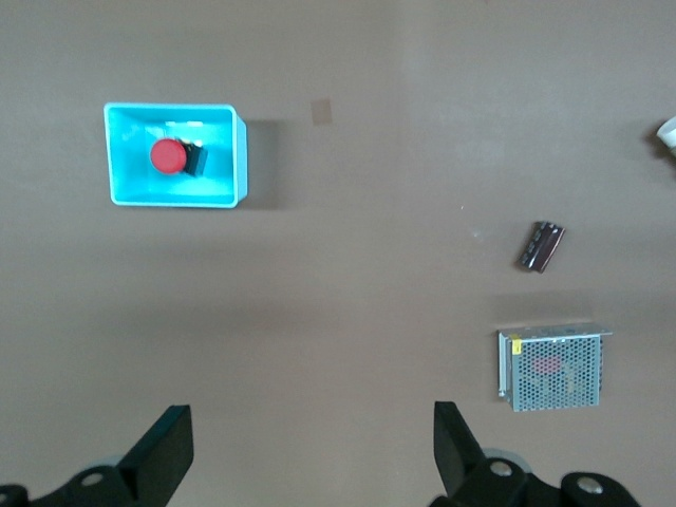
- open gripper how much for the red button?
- 0.039 meters
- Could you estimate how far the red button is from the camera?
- 0.438 meters
